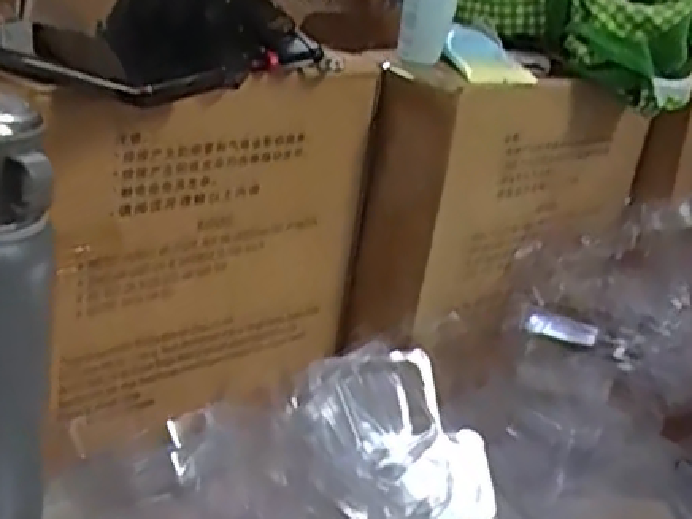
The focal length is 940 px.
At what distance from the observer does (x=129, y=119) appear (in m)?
0.565

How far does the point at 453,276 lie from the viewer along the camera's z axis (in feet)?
2.436

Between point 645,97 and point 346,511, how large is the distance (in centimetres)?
40.1

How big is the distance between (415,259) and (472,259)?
0.055 meters

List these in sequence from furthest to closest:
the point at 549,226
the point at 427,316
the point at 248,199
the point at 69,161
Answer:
the point at 549,226 > the point at 427,316 > the point at 248,199 > the point at 69,161

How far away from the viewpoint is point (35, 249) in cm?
47.1

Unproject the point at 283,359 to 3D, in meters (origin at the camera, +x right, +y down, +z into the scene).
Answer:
(-0.050, 0.079, 0.740)

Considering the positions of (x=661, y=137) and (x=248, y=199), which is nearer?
(x=248, y=199)

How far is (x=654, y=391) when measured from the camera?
76.5 centimetres

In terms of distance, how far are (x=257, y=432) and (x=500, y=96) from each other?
29.8 centimetres

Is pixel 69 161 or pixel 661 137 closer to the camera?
pixel 69 161

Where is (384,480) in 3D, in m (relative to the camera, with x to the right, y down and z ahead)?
(0.024, 0.139, 0.597)

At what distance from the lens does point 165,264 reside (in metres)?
0.630

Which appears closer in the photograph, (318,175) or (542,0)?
(318,175)

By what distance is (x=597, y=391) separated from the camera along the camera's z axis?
0.758 metres

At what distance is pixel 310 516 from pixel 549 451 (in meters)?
0.205

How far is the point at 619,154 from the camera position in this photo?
84.5cm

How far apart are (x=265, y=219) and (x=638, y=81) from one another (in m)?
0.315

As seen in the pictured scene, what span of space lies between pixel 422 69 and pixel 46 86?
1.013ft

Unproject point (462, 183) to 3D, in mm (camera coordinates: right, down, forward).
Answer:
(87, -57, 709)

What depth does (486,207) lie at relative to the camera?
0.738m

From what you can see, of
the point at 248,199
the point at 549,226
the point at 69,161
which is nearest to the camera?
the point at 69,161

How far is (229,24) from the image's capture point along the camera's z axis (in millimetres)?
592
